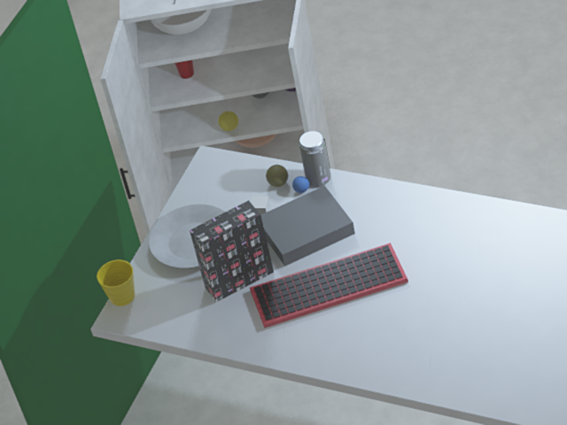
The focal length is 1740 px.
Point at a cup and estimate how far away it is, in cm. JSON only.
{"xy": [118, 282], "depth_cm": 423.1}
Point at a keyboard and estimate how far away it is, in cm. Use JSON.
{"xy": [328, 285], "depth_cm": 412.6}
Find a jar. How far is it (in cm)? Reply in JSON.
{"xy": [314, 158], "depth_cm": 431.3}
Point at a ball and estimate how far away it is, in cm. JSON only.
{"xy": [276, 175], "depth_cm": 437.0}
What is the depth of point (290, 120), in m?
5.36
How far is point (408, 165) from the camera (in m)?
5.67
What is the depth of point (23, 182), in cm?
433.1
